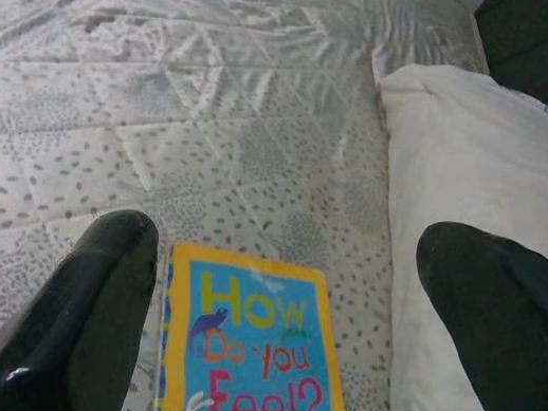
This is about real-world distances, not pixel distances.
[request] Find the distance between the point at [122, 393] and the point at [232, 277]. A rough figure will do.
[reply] 13 inches.
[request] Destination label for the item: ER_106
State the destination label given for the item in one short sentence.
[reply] The destination label is ER_106.
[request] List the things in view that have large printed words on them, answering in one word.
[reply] Book
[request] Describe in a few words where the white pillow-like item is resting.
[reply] On the patterned quilted surface
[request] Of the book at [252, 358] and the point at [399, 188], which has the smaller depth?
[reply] The book at [252, 358].
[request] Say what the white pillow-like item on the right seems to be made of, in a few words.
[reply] Soft white fabric
